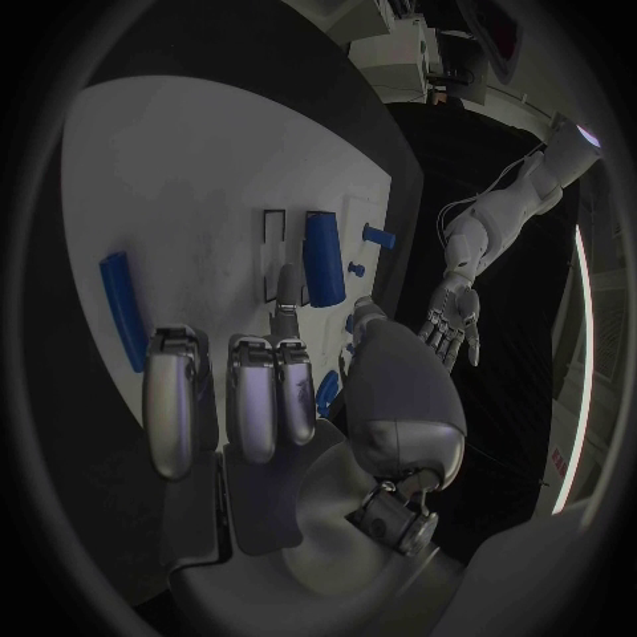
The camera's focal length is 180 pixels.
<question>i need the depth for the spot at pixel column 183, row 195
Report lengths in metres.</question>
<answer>About 0.074 m</answer>
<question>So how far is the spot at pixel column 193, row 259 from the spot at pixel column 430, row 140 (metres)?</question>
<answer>About 1.392 m</answer>
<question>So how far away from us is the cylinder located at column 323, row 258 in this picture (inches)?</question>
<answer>About 5.5 in</answer>
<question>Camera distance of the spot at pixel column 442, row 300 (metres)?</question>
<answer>About 0.300 m</answer>
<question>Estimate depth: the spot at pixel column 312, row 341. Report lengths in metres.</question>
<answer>About 0.232 m</answer>
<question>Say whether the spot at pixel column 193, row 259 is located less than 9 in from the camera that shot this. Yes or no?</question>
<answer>Yes</answer>
